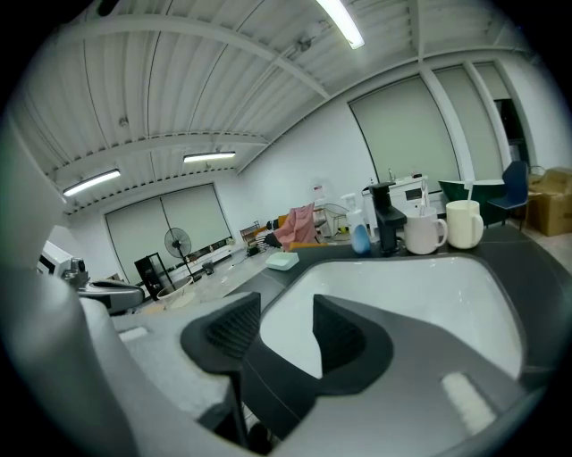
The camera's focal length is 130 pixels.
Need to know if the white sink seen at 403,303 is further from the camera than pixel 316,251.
No
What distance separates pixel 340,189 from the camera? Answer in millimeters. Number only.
2693
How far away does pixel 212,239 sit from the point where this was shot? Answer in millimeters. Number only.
4103
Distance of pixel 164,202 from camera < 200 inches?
Yes
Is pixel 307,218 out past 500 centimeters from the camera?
No
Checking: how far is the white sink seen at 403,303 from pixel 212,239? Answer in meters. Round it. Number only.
4.77
